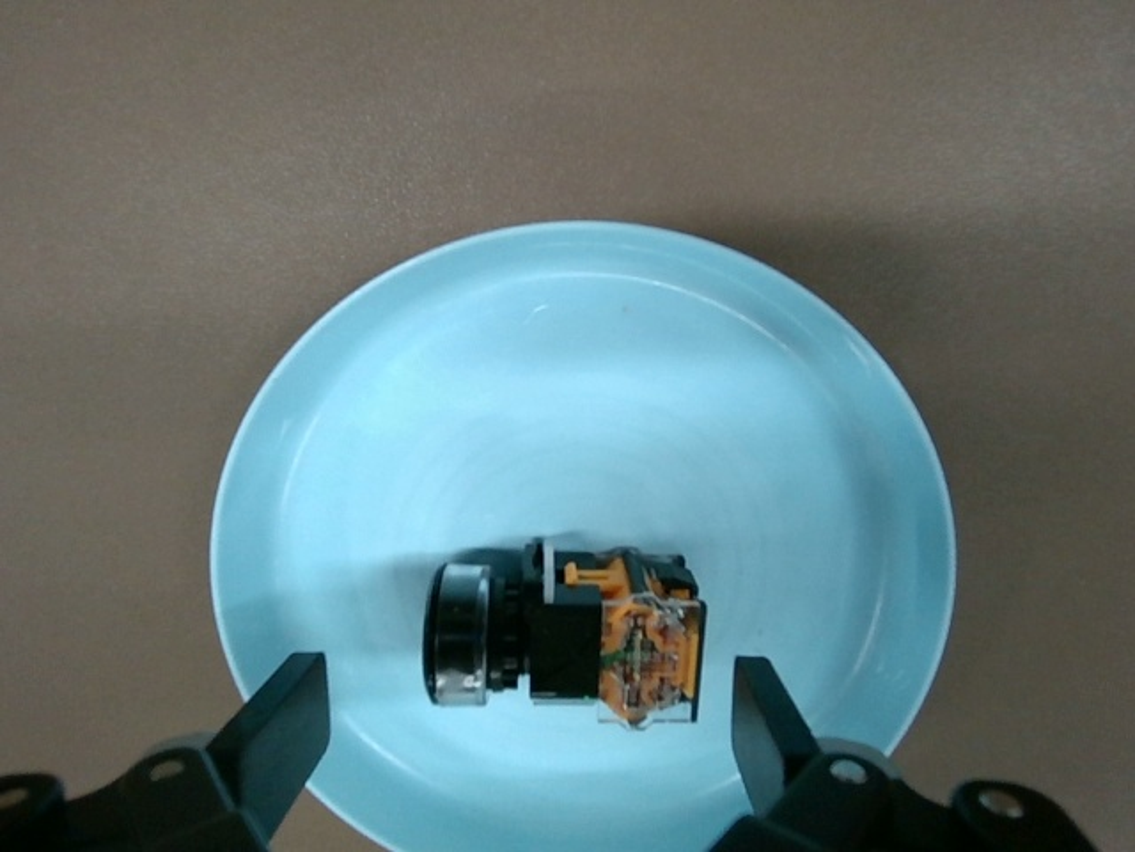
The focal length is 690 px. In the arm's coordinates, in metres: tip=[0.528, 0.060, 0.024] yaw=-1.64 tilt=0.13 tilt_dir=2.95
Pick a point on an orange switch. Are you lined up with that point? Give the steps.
Orange switch: at (612, 638)
Going straight down, the gripper lands at: (530, 693)
Offset right in the image ≈ 0.020 m
Offset up in the image ≈ 0.013 m
Image right, in the arm's axes = (cos(yaw), sin(yaw)) = (cos(-1.64), sin(-1.64)) = (-0.069, -0.998)
Image up, in the arm's axes = (-sin(yaw), cos(yaw)) = (0.998, -0.069)
Move = offset right × image right + offset up × image up = 0.020 × (-0.069, -0.998) + 0.013 × (0.998, -0.069) = (0.012, -0.021) m
Target = tip + move = (0.528, 0.060) + (0.012, -0.021) = (0.540, 0.039) m
Distance to move = √(0.012² + (-0.021)²) = 0.024 m
Lined up (within 0.02 m)? 0.024 ≥ 0.02, so no
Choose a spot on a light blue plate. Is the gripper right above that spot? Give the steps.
Light blue plate: at (586, 393)
Going straight down, the gripper lands at: (530, 693)
Offset right in the image ≈ 0.014 m
Offset up in the image ≈ 0.067 m
Image right, in the arm's axes = (cos(yaw), sin(yaw)) = (cos(-1.64), sin(-1.64)) = (-0.069, -0.998)
Image up, in the arm's axes = (-sin(yaw), cos(yaw)) = (0.998, -0.069)
Move = offset right × image right + offset up × image up = 0.014 × (-0.069, -0.998) + 0.067 × (0.998, -0.069) = (0.066, -0.019) m
Target = tip + move = (0.528, 0.060) + (0.066, -0.019) = (0.594, 0.041) m
Distance to move = √(0.066² + (-0.019)²) = 0.069 m
Lined up (within 0.02 m)? 0.069 ≥ 0.02, so no
